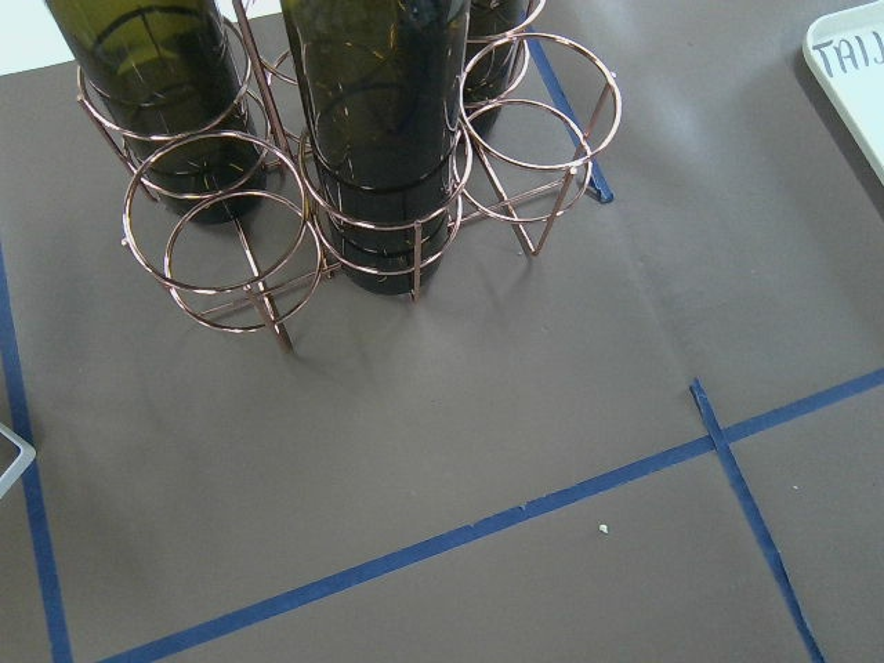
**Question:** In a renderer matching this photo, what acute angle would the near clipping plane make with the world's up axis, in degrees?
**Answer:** 72

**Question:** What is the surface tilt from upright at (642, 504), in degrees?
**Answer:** 90

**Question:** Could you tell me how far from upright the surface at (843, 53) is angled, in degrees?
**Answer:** 89

